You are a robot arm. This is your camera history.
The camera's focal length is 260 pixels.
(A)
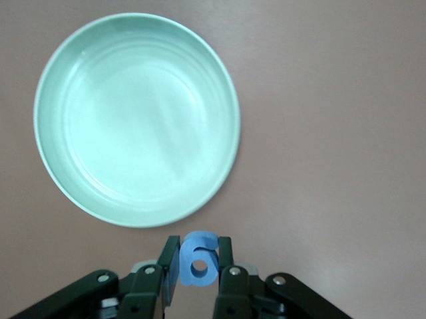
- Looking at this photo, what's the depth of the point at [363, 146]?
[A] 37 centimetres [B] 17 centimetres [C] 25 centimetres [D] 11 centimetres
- C
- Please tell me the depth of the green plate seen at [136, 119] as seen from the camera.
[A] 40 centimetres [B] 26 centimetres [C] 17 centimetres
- B
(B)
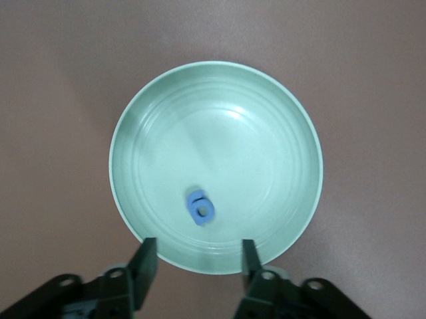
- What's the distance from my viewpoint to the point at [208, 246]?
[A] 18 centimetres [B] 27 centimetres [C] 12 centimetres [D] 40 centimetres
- B
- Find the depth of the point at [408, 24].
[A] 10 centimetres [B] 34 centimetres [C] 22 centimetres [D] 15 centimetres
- C
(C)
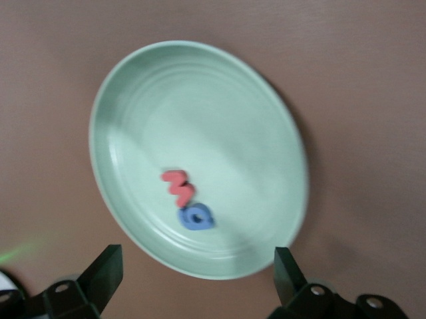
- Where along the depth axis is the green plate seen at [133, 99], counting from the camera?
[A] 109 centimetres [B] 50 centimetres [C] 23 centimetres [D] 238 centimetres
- C
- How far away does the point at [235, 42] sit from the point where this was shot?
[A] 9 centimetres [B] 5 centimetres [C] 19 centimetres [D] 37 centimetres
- C
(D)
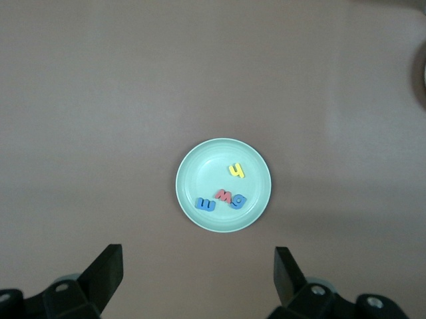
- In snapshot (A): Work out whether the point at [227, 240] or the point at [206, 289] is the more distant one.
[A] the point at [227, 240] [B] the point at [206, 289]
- B
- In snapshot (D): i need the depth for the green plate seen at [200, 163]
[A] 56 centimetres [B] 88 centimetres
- A
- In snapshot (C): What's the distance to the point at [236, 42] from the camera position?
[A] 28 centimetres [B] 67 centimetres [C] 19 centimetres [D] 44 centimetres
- C
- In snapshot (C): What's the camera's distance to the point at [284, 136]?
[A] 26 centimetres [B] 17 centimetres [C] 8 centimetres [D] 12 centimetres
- B
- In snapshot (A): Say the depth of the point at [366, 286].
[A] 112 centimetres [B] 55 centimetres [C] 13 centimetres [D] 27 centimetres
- D
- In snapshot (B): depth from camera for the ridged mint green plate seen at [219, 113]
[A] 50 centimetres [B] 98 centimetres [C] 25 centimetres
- C
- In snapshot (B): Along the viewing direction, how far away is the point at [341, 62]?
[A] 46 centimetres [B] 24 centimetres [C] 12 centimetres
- B
